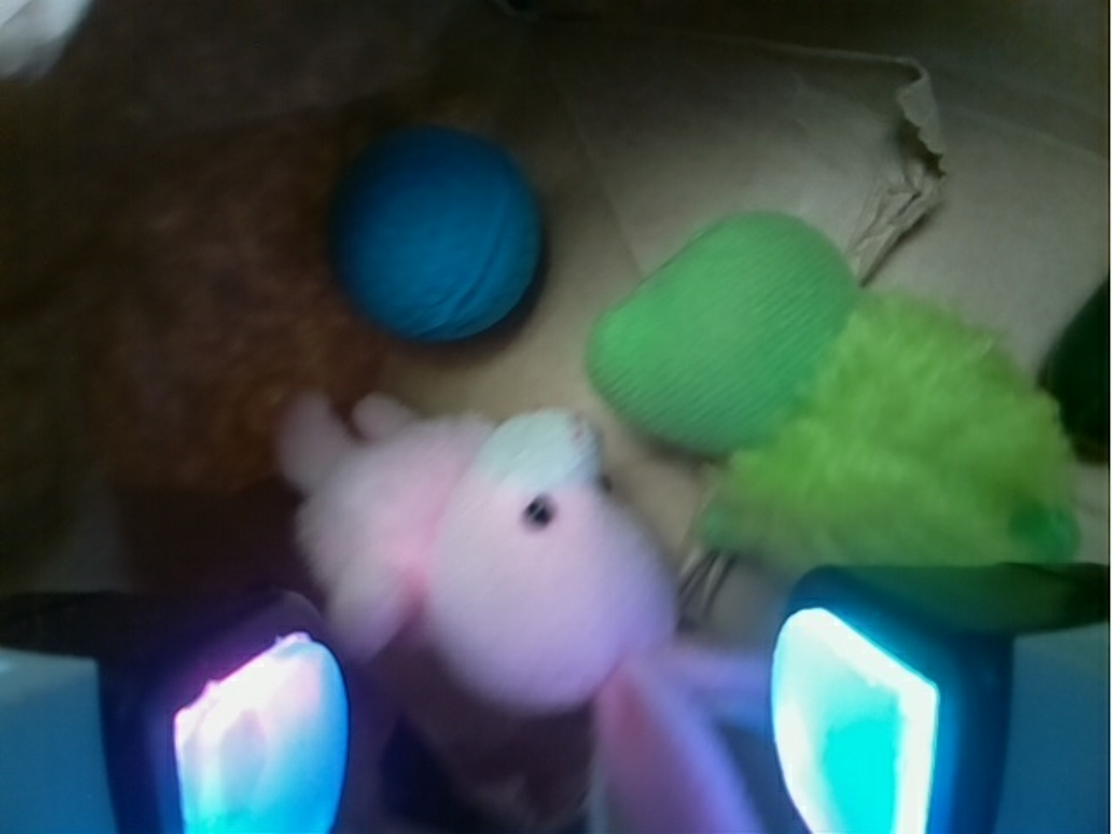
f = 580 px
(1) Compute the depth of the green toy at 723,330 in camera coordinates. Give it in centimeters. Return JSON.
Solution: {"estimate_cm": 7.2}
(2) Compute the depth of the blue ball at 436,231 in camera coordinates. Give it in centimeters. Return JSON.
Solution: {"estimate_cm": 9.9}
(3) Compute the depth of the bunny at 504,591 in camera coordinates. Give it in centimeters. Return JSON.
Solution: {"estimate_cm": 7.6}
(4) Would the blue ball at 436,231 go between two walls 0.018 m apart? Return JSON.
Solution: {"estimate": false}
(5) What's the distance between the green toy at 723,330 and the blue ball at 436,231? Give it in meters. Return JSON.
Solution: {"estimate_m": 0.054}
